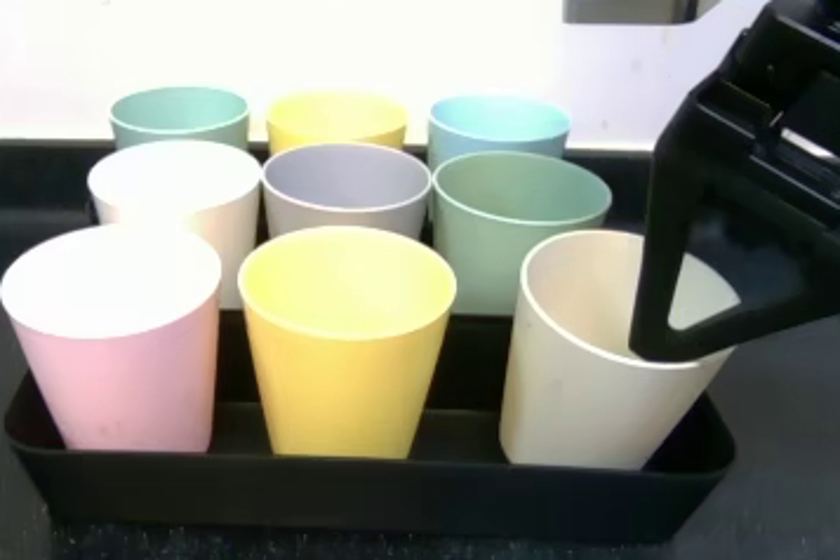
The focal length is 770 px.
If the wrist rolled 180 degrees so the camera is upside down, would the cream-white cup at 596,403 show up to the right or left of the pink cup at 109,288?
left
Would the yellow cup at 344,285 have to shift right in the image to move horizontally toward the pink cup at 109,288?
no
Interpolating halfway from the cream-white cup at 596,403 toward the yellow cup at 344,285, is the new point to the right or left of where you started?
left
